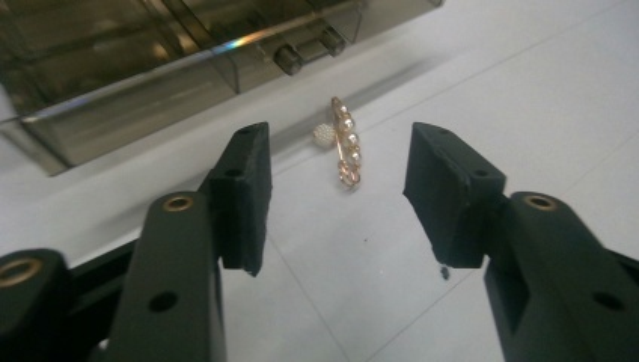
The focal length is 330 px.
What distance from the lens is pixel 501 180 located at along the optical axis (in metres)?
0.08

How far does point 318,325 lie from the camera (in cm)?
13.3

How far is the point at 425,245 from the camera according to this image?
0.15m

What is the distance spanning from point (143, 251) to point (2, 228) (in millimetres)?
126

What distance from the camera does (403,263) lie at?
0.490ft

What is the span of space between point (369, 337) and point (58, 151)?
13.5 centimetres

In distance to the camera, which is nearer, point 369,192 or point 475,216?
point 475,216

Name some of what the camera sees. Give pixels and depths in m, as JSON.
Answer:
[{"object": "white table", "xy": [528, 112], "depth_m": 0.210}]

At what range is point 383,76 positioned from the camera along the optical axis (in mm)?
214

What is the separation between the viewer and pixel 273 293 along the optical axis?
0.14 m

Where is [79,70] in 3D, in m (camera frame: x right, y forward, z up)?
(-0.120, 0.162, 0.055)

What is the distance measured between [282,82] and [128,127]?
10.0cm

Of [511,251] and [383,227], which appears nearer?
[511,251]

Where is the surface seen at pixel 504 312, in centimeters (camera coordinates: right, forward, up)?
(4.1, 7.2, -2.9)

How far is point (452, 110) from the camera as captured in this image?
204mm

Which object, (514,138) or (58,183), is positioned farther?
(514,138)

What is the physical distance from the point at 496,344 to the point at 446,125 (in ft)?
0.39

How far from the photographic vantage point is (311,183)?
167mm
